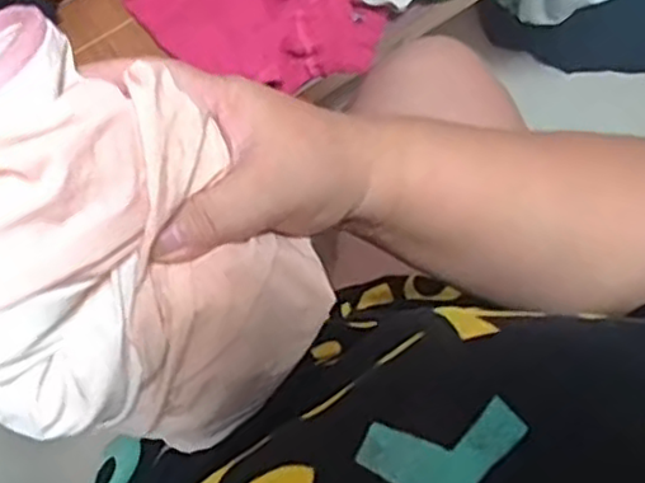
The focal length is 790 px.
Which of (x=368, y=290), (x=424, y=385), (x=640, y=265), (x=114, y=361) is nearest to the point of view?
(x=424, y=385)

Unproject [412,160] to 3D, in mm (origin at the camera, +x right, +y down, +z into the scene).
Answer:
(36, -34, 339)

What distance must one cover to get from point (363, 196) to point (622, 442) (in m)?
0.146

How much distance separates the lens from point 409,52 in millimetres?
667

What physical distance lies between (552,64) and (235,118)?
109.0cm

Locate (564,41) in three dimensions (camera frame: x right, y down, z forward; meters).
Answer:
(0.367, -0.311, 1.272)

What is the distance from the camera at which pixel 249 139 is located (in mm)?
312

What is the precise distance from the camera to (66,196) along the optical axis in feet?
0.811

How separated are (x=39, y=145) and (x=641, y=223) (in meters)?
0.248

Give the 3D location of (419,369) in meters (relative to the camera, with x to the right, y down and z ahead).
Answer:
(0.030, 0.040, 0.267)

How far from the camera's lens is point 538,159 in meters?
0.360

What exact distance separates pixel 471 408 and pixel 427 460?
2.0cm

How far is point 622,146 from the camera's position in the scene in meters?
0.373

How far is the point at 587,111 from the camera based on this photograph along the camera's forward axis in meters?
1.291

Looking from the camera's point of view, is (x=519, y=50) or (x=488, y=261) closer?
(x=488, y=261)

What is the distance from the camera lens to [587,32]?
124.9 centimetres

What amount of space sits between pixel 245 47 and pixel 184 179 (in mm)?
424

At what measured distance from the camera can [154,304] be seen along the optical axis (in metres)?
0.297

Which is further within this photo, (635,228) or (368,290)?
(368,290)

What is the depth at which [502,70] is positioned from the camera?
1.271 meters

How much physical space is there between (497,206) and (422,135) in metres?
0.043

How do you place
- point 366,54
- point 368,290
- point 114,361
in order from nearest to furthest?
point 114,361 → point 368,290 → point 366,54

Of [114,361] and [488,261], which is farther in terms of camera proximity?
[488,261]
